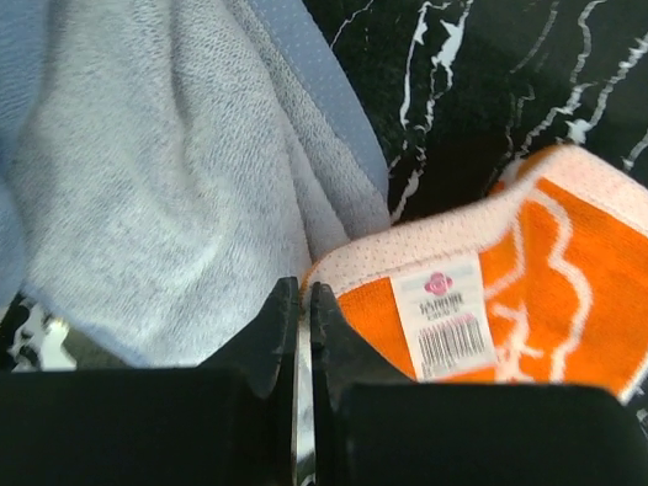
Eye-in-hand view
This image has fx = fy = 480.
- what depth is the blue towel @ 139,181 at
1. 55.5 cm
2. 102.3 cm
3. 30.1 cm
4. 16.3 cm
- 4. 16.3 cm
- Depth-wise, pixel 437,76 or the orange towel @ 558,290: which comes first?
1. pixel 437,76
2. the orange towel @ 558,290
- 1. pixel 437,76
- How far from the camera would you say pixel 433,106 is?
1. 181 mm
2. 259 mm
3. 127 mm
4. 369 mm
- 1. 181 mm
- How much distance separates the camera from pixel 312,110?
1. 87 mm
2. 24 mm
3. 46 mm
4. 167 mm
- 4. 167 mm
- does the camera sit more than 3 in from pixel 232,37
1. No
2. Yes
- 2. Yes
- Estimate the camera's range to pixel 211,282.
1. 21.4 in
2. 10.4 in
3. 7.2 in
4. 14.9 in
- 3. 7.2 in
